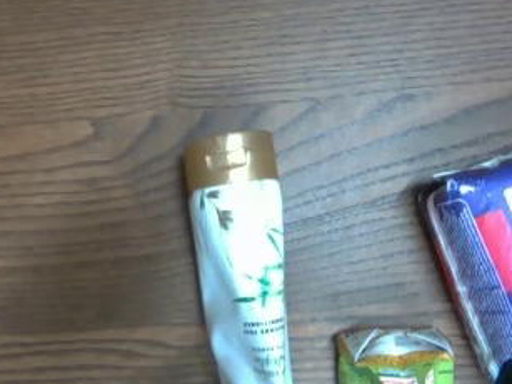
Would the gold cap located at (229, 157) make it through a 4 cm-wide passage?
Yes.
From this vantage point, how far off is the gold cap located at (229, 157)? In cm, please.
26.8 cm.
